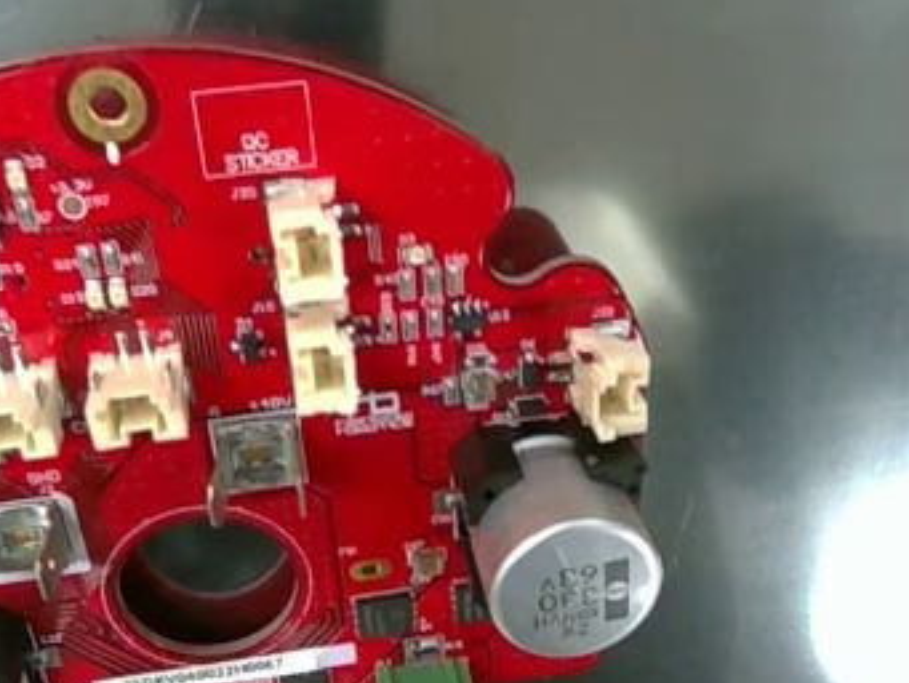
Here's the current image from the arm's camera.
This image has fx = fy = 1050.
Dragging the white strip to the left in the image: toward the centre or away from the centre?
away from the centre
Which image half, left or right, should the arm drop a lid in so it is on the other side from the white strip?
right
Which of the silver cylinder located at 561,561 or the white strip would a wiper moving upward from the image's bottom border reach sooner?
the white strip
